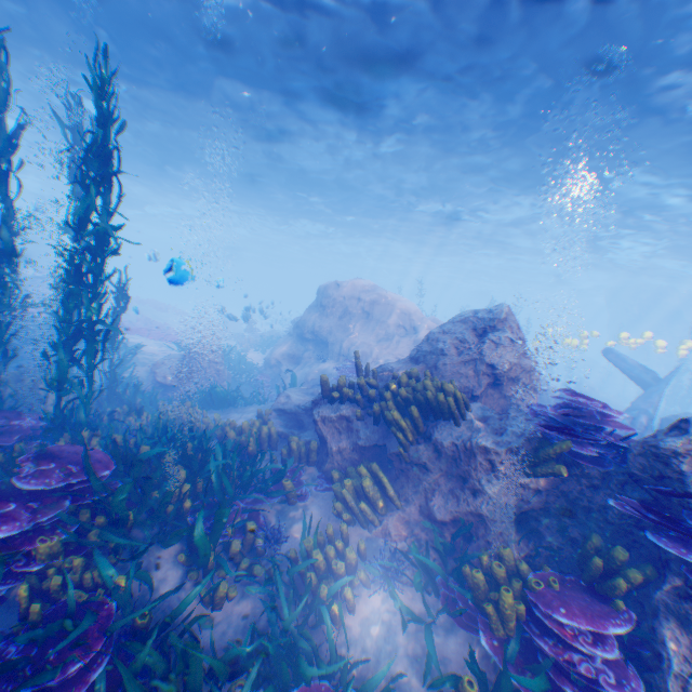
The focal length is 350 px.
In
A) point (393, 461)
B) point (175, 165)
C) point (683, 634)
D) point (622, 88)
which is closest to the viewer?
point (683, 634)

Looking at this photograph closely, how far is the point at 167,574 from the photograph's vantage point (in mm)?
4637

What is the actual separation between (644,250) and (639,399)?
20.3 m

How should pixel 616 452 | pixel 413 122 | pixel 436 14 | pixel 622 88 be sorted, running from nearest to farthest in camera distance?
pixel 616 452, pixel 436 14, pixel 622 88, pixel 413 122

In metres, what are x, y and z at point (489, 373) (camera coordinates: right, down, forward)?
(2.84, 0.55, 6.86)

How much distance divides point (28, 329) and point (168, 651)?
13975mm

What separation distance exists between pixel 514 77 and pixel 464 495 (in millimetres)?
13631

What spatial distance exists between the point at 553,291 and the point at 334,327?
5221 cm

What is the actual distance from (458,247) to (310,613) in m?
37.6

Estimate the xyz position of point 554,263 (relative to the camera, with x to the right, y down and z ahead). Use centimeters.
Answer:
(2207, -877, 3669)

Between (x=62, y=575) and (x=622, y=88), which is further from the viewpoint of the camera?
(x=622, y=88)

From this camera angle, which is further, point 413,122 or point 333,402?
point 413,122

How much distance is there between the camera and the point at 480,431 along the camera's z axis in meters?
5.30

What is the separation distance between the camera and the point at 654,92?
11.3 metres

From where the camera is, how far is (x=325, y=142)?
18.6m

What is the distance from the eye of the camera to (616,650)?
3.40 m

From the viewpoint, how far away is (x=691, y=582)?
3.51m

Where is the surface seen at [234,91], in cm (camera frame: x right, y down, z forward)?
(-497, -1130, 1536)

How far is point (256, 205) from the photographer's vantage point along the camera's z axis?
3444 cm

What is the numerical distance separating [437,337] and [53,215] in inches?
3583

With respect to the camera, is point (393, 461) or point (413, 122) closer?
point (393, 461)

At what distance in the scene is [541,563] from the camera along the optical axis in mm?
4336

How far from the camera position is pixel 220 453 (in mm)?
6051
